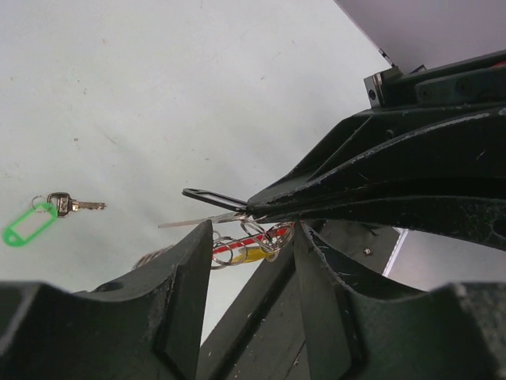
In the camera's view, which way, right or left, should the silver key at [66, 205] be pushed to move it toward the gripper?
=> right
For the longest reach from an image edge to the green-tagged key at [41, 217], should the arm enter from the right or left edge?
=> right
